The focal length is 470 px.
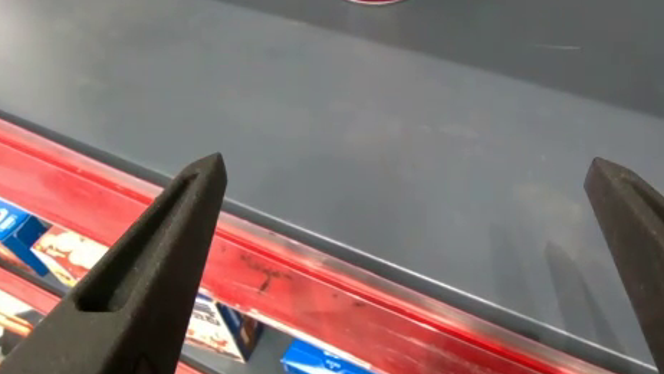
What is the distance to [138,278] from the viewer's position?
0.085 m

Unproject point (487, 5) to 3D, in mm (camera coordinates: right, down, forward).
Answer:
(87, -101, 253)

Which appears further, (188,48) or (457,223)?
(188,48)

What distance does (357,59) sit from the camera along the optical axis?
234 millimetres

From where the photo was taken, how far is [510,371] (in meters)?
0.146

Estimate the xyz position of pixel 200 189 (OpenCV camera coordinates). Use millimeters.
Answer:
(-29, 0, 107)

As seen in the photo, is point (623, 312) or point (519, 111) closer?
point (623, 312)

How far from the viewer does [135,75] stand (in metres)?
0.239

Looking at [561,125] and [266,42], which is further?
[266,42]

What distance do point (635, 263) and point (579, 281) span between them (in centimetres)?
6.3

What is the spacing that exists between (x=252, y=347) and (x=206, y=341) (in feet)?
0.163

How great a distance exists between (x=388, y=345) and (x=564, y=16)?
0.196 meters

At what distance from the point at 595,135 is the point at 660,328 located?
0.411 feet

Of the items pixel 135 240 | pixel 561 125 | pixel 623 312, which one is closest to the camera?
pixel 135 240

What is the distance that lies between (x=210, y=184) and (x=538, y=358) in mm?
109

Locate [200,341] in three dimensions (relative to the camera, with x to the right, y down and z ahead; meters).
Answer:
(-0.144, 0.170, 0.533)

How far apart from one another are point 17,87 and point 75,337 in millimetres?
215

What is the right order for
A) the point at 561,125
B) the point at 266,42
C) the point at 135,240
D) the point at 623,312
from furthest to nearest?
the point at 266,42, the point at 561,125, the point at 623,312, the point at 135,240

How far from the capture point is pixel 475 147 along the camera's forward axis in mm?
192

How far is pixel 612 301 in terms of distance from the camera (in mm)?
146

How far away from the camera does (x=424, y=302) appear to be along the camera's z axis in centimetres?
15.4

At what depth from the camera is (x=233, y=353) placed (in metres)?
0.519

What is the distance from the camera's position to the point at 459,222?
6.73 inches
